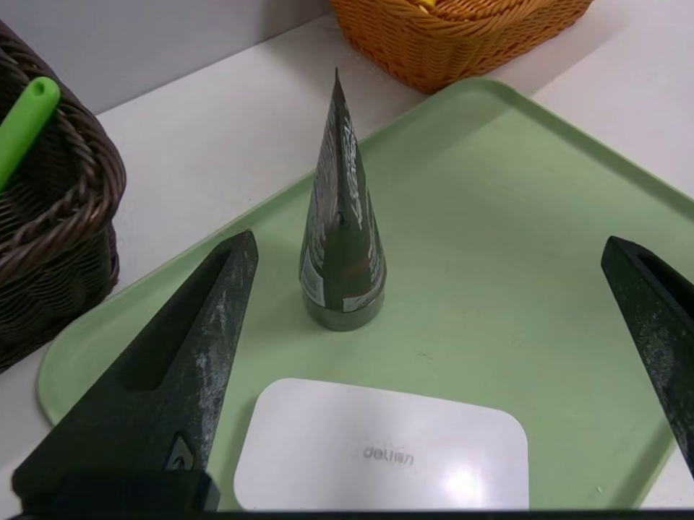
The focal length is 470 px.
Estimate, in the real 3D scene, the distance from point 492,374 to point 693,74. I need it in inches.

14.9in.

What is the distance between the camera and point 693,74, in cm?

40.9cm.

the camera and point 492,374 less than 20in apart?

Yes.

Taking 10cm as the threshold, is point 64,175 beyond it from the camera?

Yes.

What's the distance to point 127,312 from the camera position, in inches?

10.9in.

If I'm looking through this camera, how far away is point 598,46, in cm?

43.4cm.

